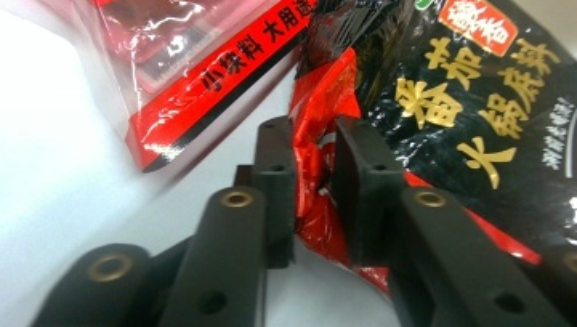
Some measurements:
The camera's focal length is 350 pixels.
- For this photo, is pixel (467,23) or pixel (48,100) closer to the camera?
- pixel (48,100)
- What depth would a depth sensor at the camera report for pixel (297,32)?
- 12.0cm
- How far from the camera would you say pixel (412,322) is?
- 6.7cm
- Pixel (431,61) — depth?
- 13.2cm
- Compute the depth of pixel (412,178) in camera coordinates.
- 10.0cm
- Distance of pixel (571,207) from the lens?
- 11.0cm
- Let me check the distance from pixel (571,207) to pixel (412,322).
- 8.1cm
